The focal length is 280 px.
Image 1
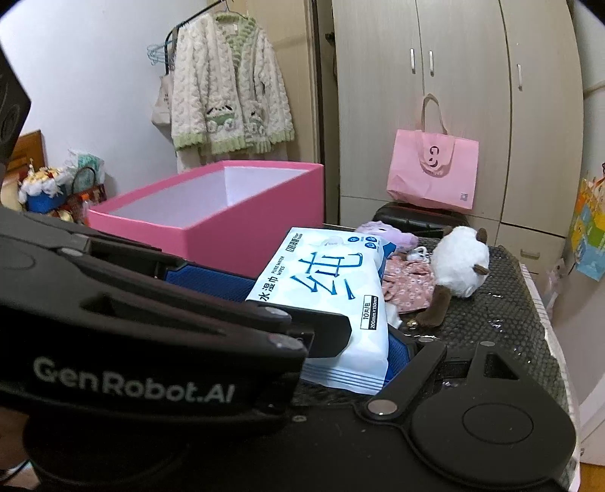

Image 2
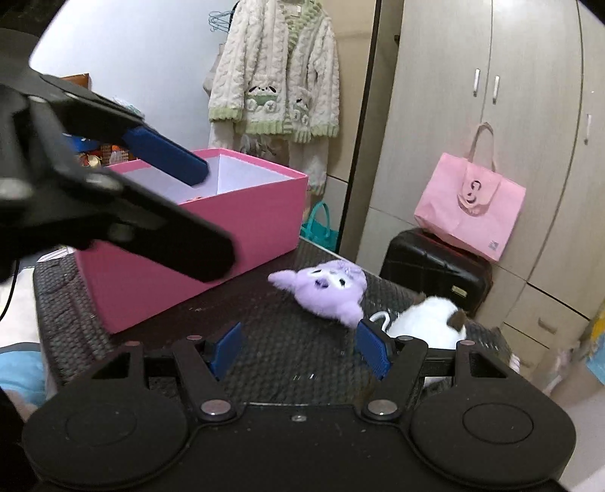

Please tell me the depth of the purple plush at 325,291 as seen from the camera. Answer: 11.0 in.
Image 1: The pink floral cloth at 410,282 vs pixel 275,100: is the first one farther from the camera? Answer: Nope.
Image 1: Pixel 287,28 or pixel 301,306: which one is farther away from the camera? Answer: Pixel 287,28.
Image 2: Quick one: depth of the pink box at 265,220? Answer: 12.9 in.
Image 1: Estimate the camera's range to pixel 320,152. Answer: 50.5 in.
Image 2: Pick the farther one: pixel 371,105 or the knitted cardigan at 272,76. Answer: Pixel 371,105.
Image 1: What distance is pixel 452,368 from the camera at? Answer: 3.2 in.
